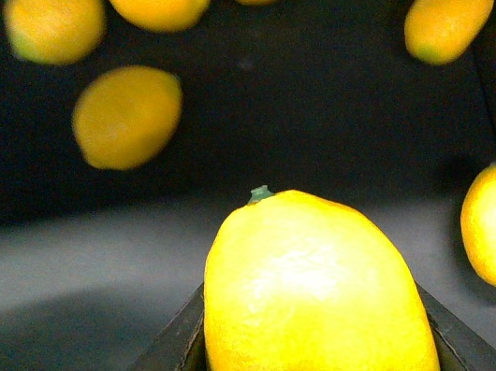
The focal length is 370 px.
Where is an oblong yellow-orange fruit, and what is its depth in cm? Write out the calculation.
Location: (448, 16)
Edges: (405, 21), (485, 21)
Size in pixels = 485 − 405 = 80 px
Real size ≈ 6.0 cm
Distance from the camera = focal length × real size / size in pixels = 370 × 6.0 / 80 = 27.8 cm
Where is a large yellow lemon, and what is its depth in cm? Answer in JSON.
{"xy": [319, 324], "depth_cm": 6.8}
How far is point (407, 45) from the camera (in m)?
0.315
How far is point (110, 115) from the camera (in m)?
0.267
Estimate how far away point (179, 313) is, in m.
0.077
